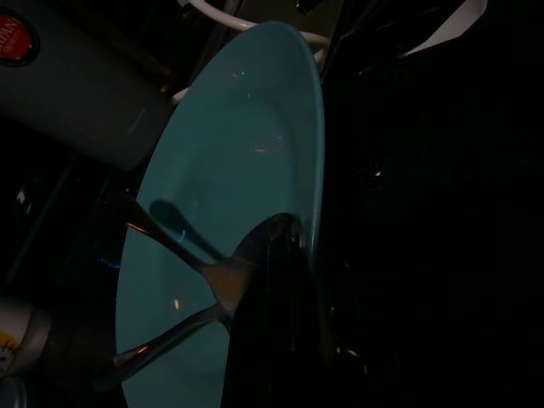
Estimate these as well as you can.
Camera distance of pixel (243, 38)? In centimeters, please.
17

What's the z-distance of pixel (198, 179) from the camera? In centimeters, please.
22

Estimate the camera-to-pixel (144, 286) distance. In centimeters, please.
22

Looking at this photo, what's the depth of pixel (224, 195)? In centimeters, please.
20

